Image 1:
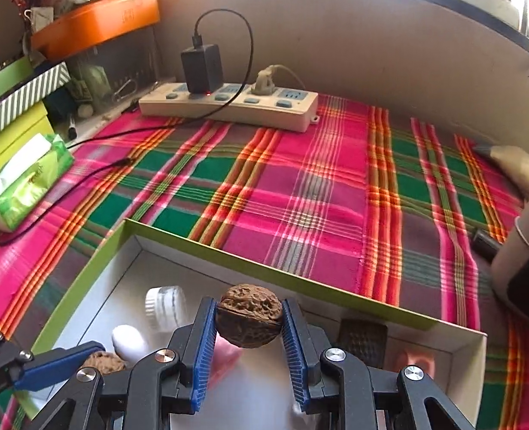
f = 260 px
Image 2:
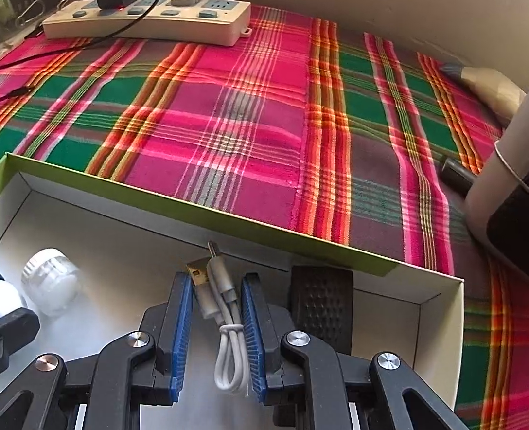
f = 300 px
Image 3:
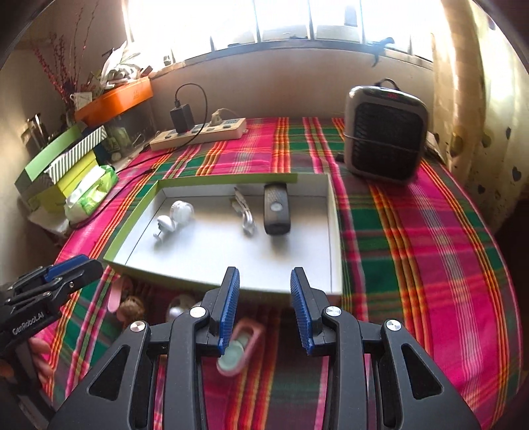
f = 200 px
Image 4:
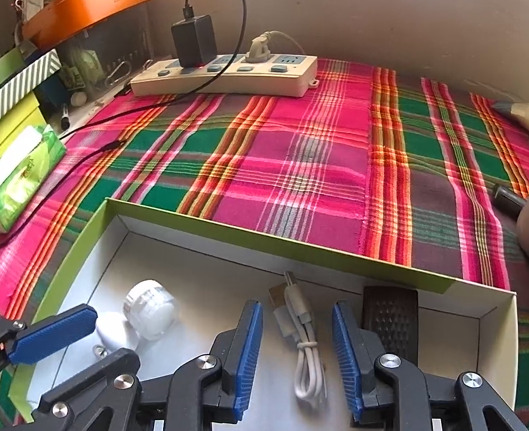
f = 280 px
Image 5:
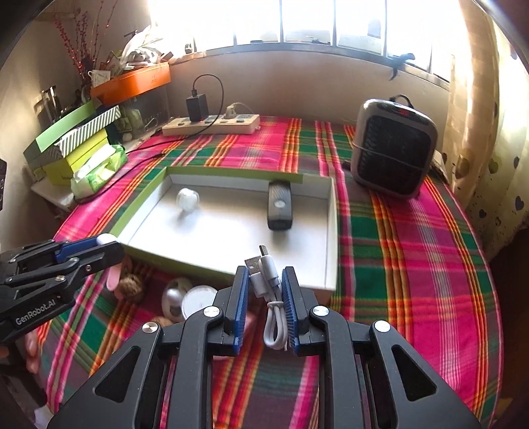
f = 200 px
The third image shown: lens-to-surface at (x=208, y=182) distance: 10.2 inches
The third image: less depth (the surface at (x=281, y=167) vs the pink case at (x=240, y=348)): The pink case at (x=240, y=348)
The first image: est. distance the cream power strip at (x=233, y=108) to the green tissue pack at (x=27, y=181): 10.5 inches
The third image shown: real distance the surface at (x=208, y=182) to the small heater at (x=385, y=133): 9.5 inches
